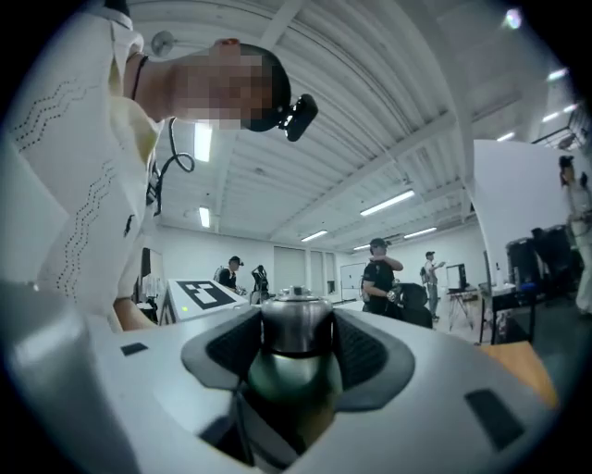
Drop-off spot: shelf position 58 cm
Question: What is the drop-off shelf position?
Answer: 58 cm

Question: Say the depth of the point at column 304, row 356.
Answer: 7.2 cm

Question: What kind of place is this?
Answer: It is a large indoor workspace with white walls and a ribbed white ceiling.

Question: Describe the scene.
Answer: A fisheye view shows a gripper with dark pads around a shiny metal object, while a person in a light patterned shirt leans in from the left. Several other people, some wearing caps, stand around a large white room with equipment and tables. Long bright lights hang from the ceiling.

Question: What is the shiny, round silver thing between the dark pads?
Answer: It looks like a metal container with a lid.

